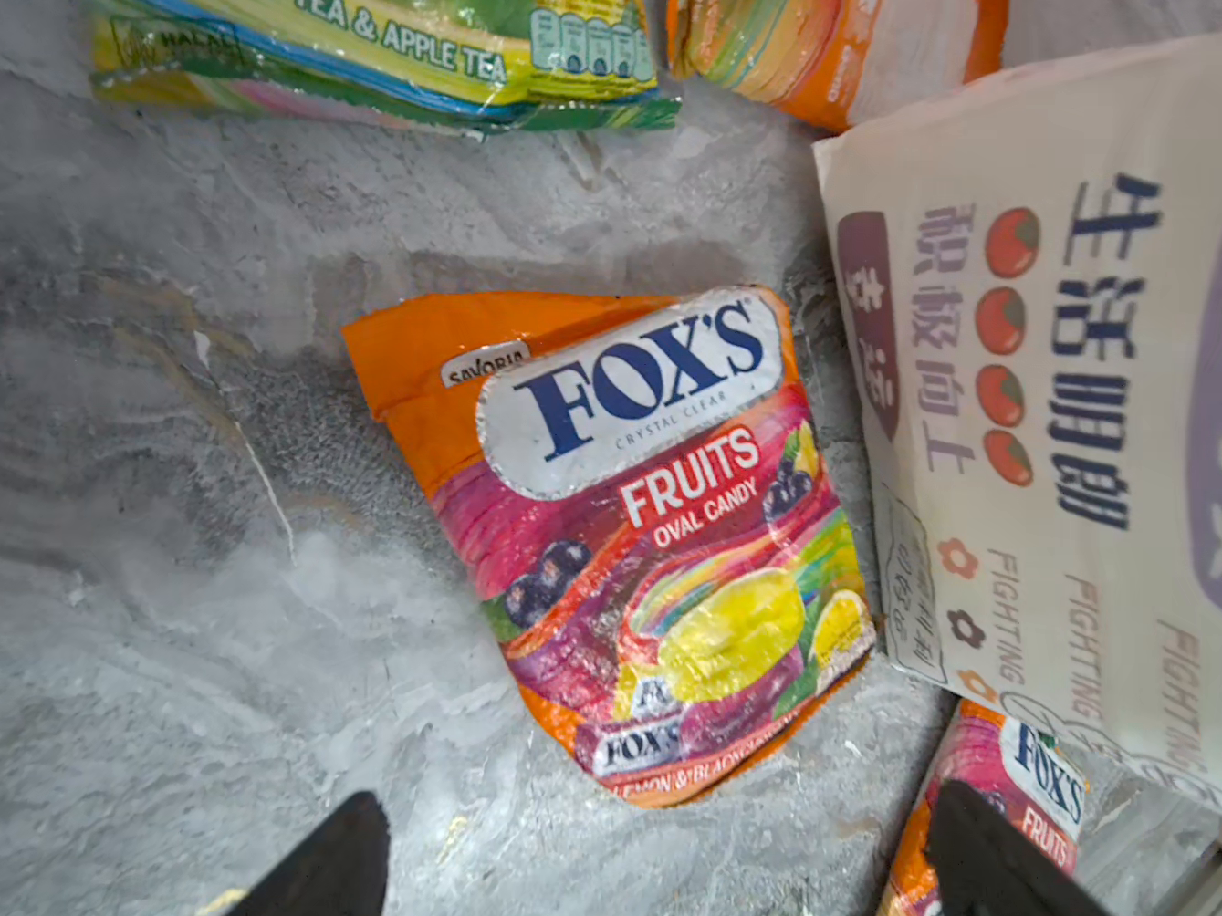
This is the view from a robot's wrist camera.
Question: Looking at the picture, what's the actual width of the orange pouch @ column 605, row 431? Round it. Write numbers in words.
Answer: Eleven centimetres.

Question: Could you estimate how far the orange pouch @ column 605, row 431 is from the camera? Round it. Write numbers in words.
Answer: Sixteen centimetres.

